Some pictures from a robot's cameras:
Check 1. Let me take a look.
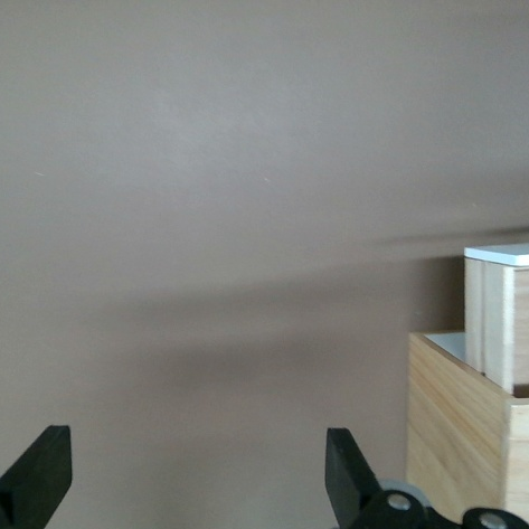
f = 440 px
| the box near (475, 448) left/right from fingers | right 24.5 cm |
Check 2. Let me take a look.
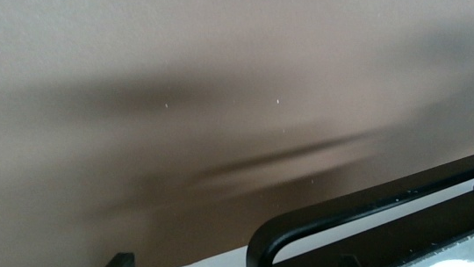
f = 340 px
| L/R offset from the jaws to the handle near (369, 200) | right 6.6 cm |
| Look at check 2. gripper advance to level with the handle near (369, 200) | 0.7 cm |
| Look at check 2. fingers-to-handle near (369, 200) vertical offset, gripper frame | up 2.8 cm |
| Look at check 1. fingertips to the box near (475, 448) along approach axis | 23.2 cm |
